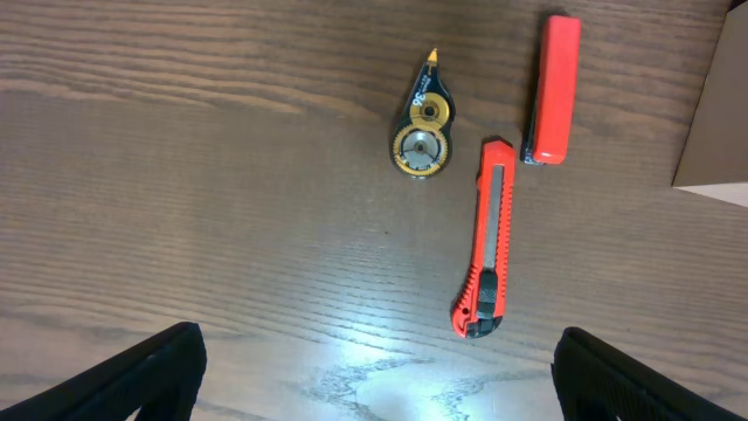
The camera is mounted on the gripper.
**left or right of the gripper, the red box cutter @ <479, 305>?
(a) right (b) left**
a

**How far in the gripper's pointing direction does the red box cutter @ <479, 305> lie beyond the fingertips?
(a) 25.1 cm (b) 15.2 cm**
b

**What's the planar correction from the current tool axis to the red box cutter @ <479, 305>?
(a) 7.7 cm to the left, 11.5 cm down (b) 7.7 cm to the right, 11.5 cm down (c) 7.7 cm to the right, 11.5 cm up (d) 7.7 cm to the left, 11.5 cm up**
b

